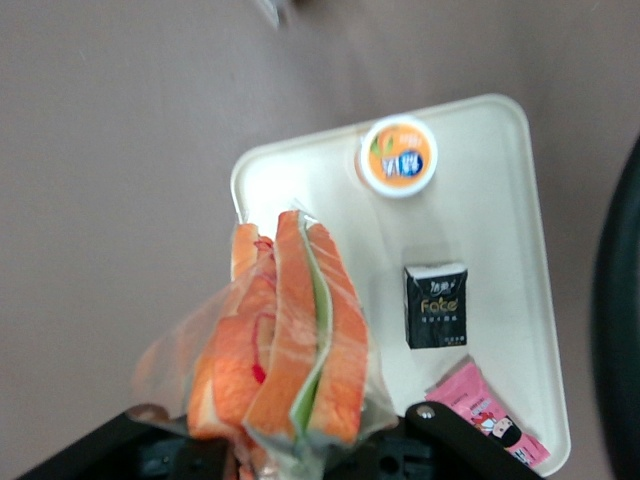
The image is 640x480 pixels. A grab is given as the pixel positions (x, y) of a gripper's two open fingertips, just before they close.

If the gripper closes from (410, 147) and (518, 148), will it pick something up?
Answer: No

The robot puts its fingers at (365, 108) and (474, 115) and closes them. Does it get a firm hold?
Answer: No

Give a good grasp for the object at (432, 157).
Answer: [[377, 110], [404, 206]]

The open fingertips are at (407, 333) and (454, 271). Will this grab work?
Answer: No

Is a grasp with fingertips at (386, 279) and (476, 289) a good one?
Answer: Yes

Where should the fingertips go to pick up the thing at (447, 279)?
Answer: [[391, 304], [470, 300]]

